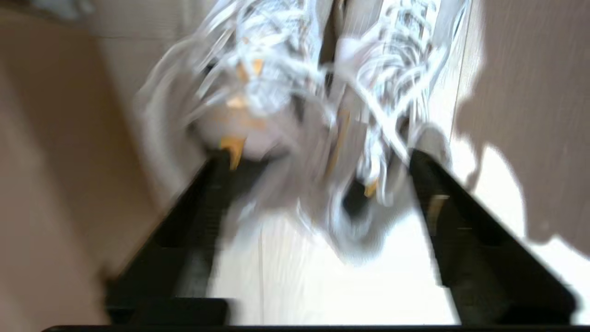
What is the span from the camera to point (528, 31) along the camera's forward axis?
10.21 inches

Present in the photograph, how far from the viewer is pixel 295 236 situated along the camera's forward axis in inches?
11.61

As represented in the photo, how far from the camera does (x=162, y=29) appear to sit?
0.724ft

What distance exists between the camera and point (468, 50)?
0.26 meters

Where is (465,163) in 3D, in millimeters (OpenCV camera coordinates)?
(168, -4, 293)

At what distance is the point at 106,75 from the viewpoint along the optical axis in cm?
23.1

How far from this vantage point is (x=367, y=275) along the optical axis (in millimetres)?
322

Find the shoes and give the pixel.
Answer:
(313, 106)

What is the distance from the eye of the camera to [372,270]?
0.32 m

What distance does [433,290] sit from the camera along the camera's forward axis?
0.34m
